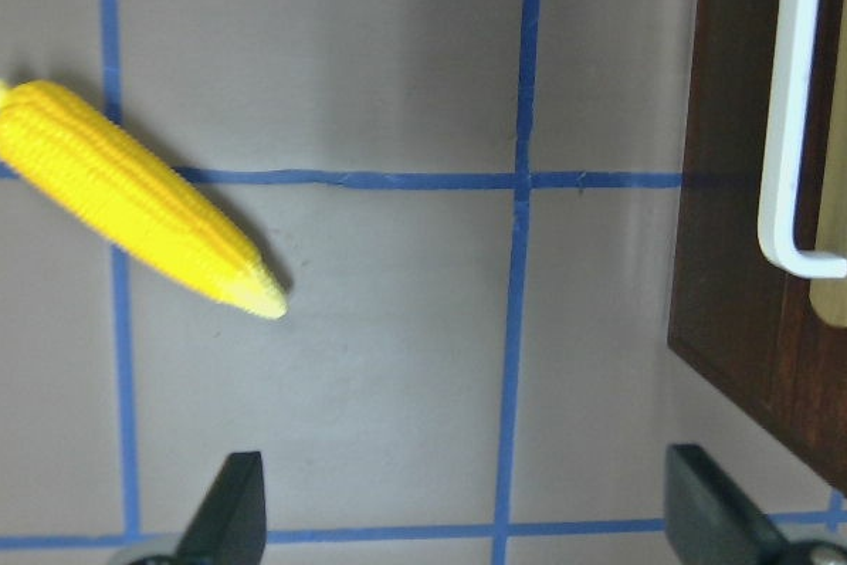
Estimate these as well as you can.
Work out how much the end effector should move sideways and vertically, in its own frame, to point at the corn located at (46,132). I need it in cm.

20.4 to the left, 8.5 up

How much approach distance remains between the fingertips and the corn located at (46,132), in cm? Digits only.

19.3

